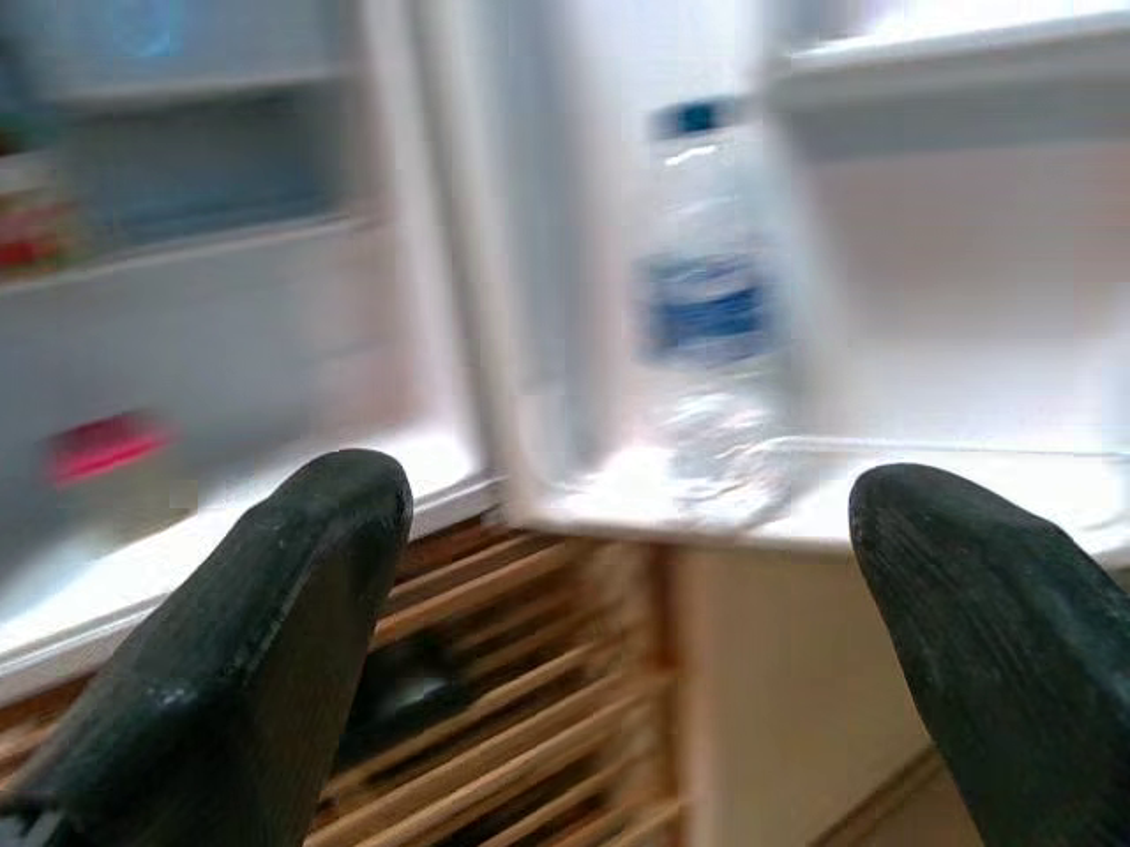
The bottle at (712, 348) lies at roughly 14.3 in from the camera.
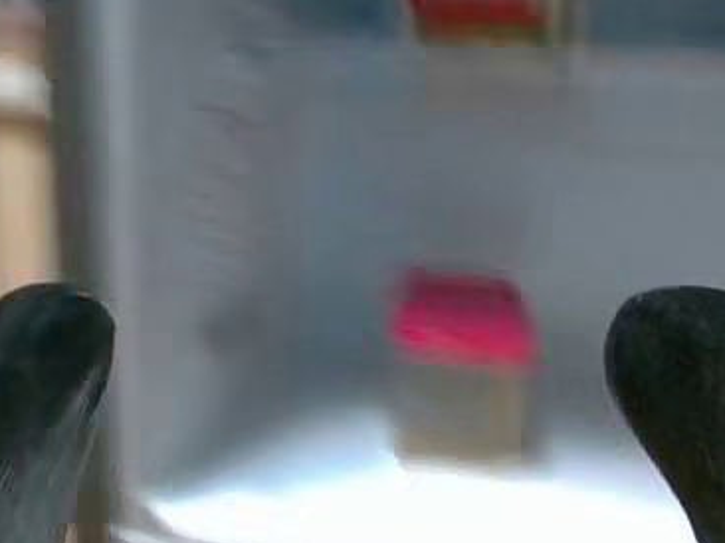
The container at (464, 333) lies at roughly 15.2 in from the camera.
